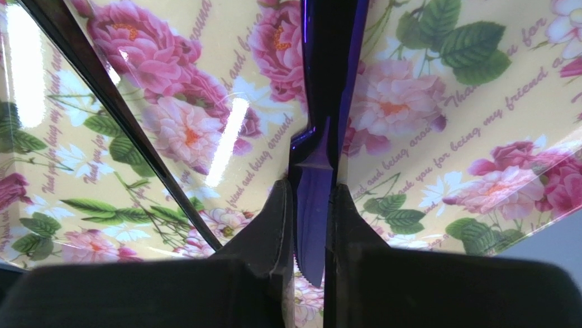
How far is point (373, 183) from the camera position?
148 millimetres

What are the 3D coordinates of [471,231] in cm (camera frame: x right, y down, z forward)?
(8.5, 3.1, 16.5)

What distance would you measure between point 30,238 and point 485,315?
23.4 centimetres

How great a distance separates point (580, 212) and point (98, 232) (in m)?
0.238

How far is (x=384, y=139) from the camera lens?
0.129 m

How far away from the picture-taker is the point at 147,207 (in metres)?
0.175

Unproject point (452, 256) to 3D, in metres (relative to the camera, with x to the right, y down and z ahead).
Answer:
(0.015, 0.009, 0.033)

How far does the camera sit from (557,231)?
0.550ft

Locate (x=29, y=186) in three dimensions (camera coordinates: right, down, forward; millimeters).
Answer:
(-120, 10, 171)

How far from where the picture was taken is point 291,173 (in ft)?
0.457

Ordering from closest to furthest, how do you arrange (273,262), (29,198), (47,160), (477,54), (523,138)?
1. (273,262)
2. (477,54)
3. (523,138)
4. (47,160)
5. (29,198)

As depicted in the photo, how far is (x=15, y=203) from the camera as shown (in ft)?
0.589

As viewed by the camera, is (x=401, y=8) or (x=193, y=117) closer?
(x=401, y=8)

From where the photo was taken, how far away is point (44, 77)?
0.404 feet

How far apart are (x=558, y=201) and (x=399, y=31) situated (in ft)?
0.322

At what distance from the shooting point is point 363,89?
4.50 inches

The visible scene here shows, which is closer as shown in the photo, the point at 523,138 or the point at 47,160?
the point at 523,138

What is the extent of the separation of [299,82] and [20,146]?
0.394ft

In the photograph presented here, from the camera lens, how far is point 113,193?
0.554 ft

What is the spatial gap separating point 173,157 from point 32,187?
0.258 feet

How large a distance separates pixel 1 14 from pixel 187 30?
0.184ft

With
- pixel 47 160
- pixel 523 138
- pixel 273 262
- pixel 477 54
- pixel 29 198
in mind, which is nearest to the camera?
pixel 273 262
